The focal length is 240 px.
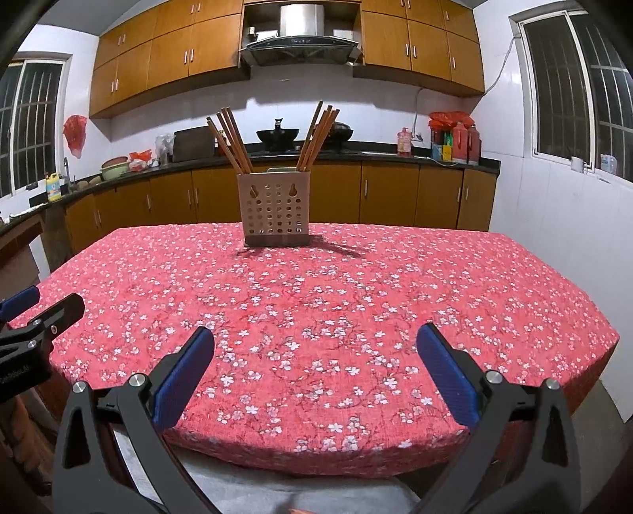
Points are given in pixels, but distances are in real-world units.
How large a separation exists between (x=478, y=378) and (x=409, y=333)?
0.196m

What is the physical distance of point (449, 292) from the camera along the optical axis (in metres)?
0.319

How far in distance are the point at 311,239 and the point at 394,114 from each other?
1927 mm

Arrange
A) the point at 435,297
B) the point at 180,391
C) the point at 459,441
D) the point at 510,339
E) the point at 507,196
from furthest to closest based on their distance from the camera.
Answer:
the point at 507,196 → the point at 435,297 → the point at 510,339 → the point at 459,441 → the point at 180,391

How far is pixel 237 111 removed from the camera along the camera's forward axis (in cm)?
175.6

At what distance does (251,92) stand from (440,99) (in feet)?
5.665

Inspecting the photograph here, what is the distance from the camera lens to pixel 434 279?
0.354 m

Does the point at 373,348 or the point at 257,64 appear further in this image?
the point at 257,64

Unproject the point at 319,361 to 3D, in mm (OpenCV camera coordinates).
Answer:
(3, 101, 222)

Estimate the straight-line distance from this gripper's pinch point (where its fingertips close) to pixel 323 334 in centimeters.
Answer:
13.4

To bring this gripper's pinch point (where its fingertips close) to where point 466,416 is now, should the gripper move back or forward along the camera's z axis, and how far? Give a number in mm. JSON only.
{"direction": "back", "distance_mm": 71}

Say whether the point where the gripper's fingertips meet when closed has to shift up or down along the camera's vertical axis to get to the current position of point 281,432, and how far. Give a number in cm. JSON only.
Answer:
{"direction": "down", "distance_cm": 9.9}

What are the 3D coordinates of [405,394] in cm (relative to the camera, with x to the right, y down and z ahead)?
(7.9, 12.2, 18.1)

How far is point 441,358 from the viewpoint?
8.7cm

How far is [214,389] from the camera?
7.19 inches

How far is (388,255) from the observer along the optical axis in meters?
0.437

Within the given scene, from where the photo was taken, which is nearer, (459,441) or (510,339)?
(459,441)

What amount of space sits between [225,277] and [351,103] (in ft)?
6.556

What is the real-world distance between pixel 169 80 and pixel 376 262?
2052 millimetres

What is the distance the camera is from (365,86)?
170.5cm

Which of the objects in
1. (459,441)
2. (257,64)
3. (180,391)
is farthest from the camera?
(257,64)

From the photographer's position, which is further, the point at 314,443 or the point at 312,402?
the point at 312,402

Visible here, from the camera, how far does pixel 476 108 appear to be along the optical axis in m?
1.549

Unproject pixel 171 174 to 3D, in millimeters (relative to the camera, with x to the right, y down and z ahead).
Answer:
(-1013, -576, 1420)

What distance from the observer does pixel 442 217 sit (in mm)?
1638

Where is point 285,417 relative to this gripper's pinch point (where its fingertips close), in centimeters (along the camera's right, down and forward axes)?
(-2.5, 9.2, 3.6)

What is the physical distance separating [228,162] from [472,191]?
1778mm
